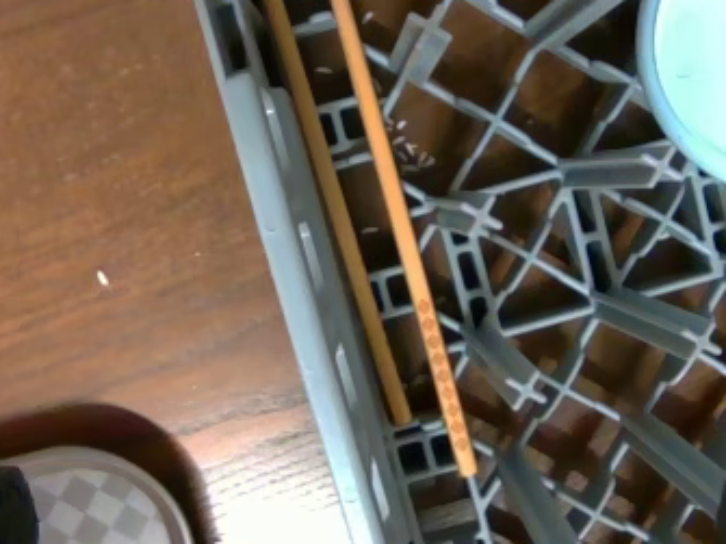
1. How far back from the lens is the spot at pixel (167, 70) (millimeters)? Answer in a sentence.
In this image, the depth of the spot at pixel (167, 70) is roughly 282 mm.
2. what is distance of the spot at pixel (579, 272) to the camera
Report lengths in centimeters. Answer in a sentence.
The spot at pixel (579, 272) appears at a camera distance of 27.5 cm.
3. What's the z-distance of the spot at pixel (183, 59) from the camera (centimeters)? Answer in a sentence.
The spot at pixel (183, 59) has a depth from the camera of 28.1 cm.
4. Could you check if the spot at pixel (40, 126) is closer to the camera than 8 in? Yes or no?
no
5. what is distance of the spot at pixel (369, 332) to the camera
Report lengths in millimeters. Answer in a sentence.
Measured from the camera, the spot at pixel (369, 332) is 272 mm away.
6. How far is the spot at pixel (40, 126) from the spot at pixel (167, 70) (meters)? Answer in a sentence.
The segment joining the spot at pixel (40, 126) and the spot at pixel (167, 70) has a length of 0.057 m.
